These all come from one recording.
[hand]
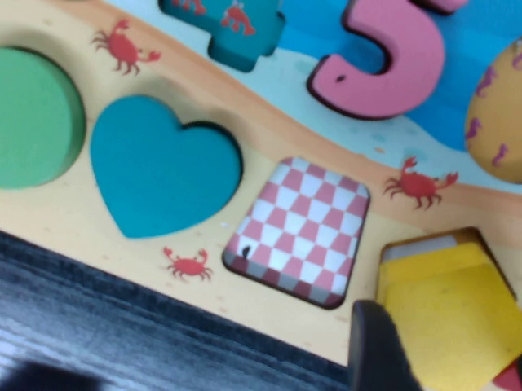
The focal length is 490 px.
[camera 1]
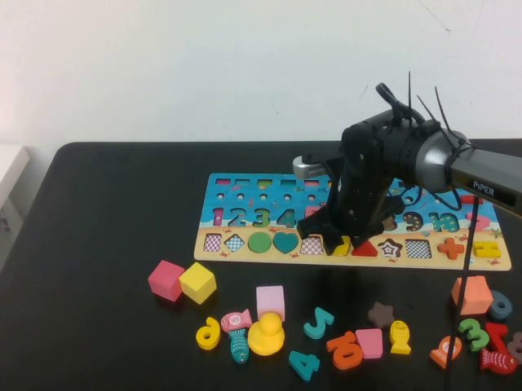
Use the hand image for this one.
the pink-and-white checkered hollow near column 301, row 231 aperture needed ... 2.4 cm
